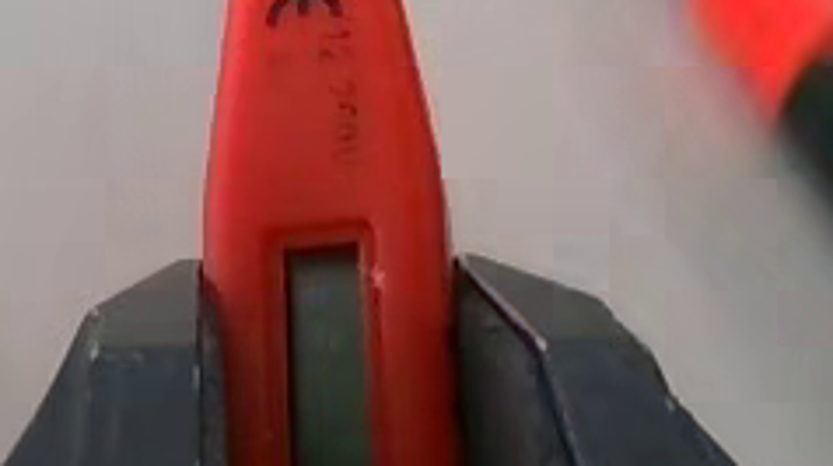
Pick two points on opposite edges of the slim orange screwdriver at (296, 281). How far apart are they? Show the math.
True size ~ 1.6 cm
Endpoints: (204, 285), (449, 276)
Size in the image = sqrt((449 - 204)**2 + (285 - 276)**2) = 245 px
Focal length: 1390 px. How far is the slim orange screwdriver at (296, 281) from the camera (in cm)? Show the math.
Distance = focal length * true size / size in the image = 1390 * 1.6 / 245 = 9.1 cm
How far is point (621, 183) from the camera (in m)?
0.128
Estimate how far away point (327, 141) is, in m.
0.091
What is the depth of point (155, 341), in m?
0.083
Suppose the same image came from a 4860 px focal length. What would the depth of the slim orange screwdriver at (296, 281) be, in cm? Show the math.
Distance = focal length * true size / size in the image = 4860 * 1.6 / 245 = 31.7 cm
